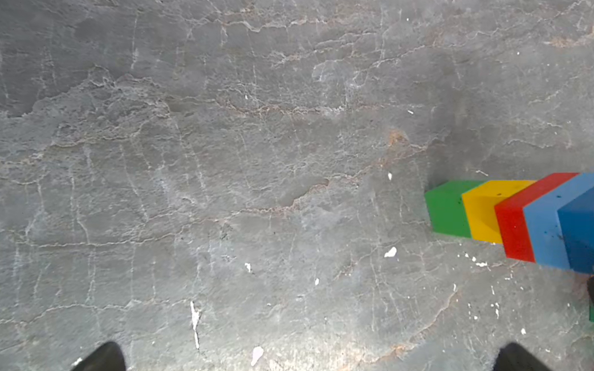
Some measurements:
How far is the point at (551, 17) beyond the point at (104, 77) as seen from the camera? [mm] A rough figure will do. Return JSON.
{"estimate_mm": 163}
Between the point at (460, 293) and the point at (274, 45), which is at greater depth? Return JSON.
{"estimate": "point at (460, 293)"}
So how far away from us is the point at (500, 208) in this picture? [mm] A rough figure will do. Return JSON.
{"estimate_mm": 227}
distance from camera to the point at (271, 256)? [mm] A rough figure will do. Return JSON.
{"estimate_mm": 254}
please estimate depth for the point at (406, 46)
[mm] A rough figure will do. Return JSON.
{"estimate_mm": 297}
